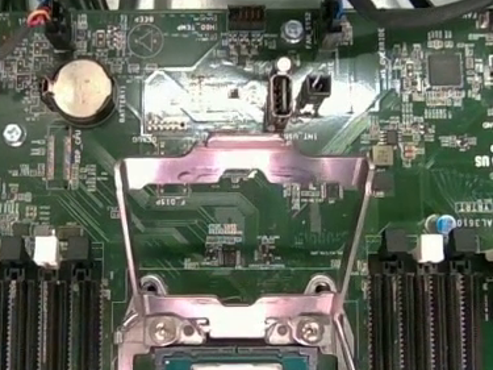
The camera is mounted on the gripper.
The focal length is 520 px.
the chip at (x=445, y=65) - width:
0.5 inches
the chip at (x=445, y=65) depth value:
7.0 inches
